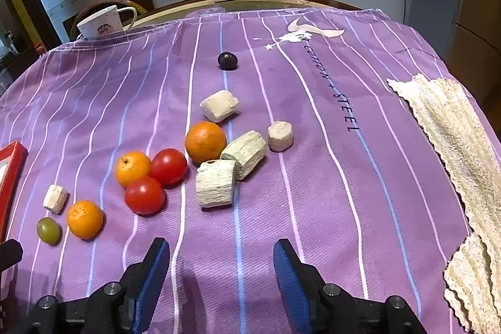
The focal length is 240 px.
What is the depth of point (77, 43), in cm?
38.5
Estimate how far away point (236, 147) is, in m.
0.183
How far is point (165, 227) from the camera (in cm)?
18.1
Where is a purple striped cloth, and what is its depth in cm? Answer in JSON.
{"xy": [365, 201], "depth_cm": 16.2}
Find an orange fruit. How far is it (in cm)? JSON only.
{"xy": [205, 139], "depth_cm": 18.8}
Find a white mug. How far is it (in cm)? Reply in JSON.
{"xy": [106, 22], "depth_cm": 37.6}
